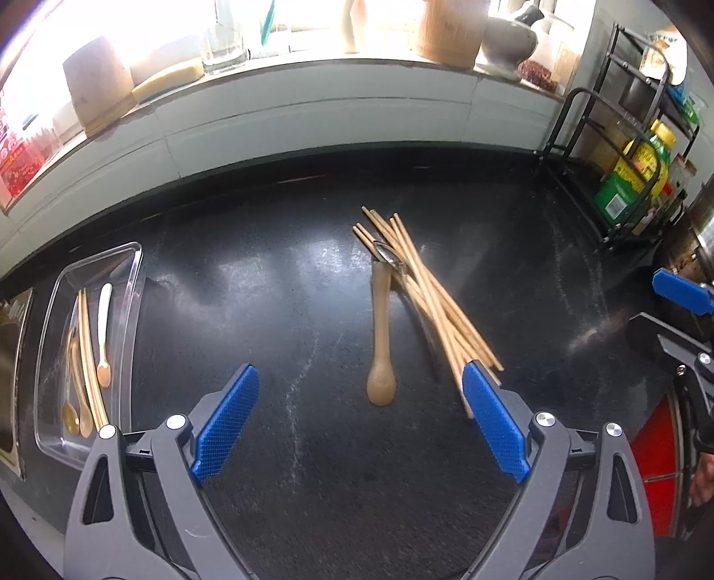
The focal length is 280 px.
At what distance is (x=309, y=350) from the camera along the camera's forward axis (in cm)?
24.9

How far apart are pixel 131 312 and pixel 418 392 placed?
332 mm

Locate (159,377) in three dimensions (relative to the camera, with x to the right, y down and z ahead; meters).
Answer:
(-0.206, 0.092, 0.221)

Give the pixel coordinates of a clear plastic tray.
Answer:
(130, 286)

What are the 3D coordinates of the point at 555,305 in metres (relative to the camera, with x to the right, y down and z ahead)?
(0.254, 0.021, 0.284)

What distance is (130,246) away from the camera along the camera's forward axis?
0.25 meters

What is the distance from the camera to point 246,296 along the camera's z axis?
10.81 inches

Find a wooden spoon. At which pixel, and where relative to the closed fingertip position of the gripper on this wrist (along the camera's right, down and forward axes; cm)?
[382,339], offset (2.3, 1.2, 12.0)

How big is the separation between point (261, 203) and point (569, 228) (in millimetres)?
500

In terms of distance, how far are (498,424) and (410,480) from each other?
0.16 m

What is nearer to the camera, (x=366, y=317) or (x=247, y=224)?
(x=366, y=317)

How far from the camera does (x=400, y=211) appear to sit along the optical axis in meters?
0.35

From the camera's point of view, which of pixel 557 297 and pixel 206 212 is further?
pixel 206 212

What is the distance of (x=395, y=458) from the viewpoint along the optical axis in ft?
0.66

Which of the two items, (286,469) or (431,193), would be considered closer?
(286,469)

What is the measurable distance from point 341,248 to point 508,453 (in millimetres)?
272

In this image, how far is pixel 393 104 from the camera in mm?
316

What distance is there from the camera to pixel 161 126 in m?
0.24

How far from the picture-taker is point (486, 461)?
197mm
